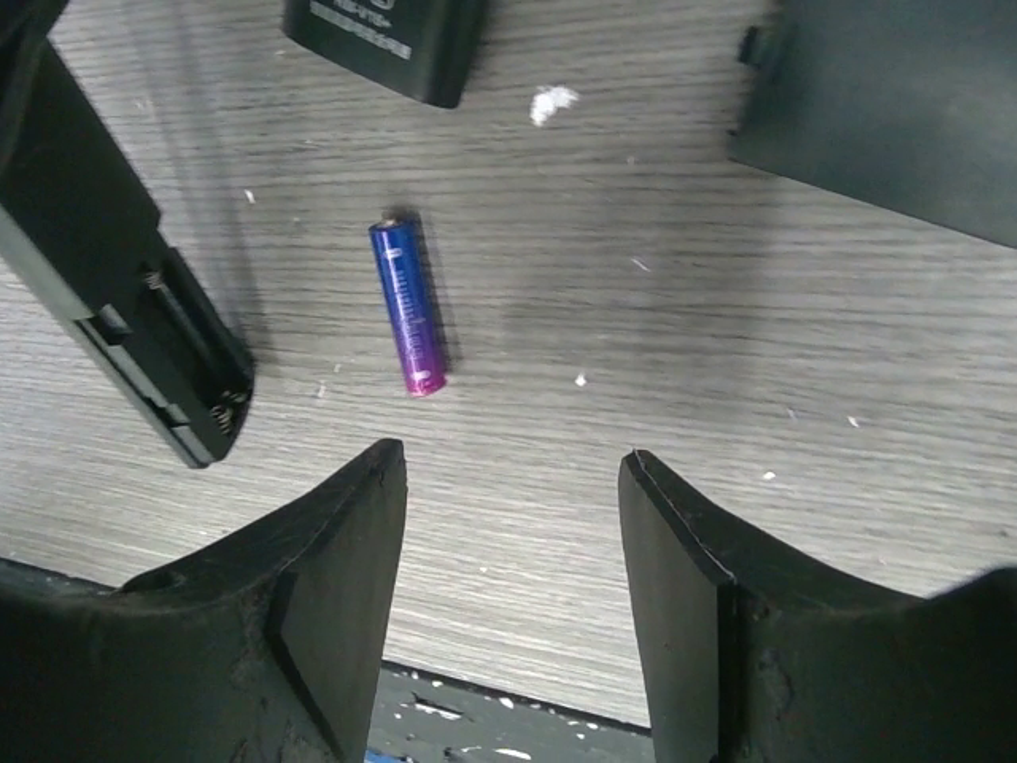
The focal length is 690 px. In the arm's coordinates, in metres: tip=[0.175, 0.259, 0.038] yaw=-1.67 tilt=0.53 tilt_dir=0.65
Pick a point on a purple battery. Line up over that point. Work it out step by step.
Purple battery: pixel (393, 231)
Where the gripper would land: (553, 401)
Error right in the picture ≈ -0.037 m
Error up in the picture ≈ 0.042 m
Picture right, in the arm's axes = (cos(yaw), sin(yaw)) = (cos(-1.67), sin(-1.67)) = (-0.099, -0.995)
Picture up, in the arm's axes = (-sin(yaw), cos(yaw)) = (0.995, -0.099)
Move = error right × picture right + error up × picture up = -0.037 × (-0.099, -0.995) + 0.042 × (0.995, -0.099) = (0.045, 0.033) m
Goal = tip + move = (0.175, 0.259) + (0.045, 0.033) = (0.220, 0.292) m
Length of the move = √(0.045² + 0.033²) = 0.056 m
Lined up already (within 0.02 m)? 0.056 ≥ 0.02, so no
